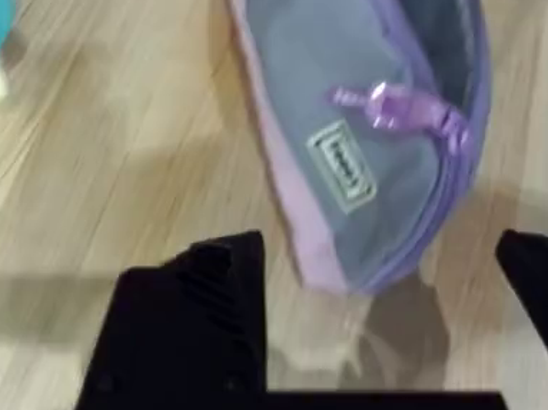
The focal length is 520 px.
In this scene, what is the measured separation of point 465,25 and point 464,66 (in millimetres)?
19

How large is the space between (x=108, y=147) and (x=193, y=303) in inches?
5.86

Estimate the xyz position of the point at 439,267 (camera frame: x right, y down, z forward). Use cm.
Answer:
(9.5, 3.6, 30.0)

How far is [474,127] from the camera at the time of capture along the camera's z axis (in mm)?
216

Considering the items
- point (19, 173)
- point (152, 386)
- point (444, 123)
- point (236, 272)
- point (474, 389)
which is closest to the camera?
point (152, 386)

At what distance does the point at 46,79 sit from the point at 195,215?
0.106 meters

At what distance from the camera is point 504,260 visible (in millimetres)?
196

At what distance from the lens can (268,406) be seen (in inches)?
4.25

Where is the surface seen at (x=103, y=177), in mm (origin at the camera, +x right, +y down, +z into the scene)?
(-88, -14, 266)

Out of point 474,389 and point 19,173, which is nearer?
point 19,173

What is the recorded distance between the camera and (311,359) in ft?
0.878

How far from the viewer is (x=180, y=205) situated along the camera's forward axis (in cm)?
27.2

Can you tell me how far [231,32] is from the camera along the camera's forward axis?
0.308 meters

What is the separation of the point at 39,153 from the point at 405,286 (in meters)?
0.207

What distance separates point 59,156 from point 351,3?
160 mm

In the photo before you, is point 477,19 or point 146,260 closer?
point 477,19

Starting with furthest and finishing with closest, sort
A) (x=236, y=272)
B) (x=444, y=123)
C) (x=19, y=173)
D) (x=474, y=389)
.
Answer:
(x=474, y=389), (x=19, y=173), (x=444, y=123), (x=236, y=272)

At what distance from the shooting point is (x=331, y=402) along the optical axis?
106 mm

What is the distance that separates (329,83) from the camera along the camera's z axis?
0.790ft

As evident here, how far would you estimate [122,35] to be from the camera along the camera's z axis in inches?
11.44

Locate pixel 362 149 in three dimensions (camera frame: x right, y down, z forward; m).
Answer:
(0.041, -0.026, 0.240)

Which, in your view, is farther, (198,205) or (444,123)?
(198,205)

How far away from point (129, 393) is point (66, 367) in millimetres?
135
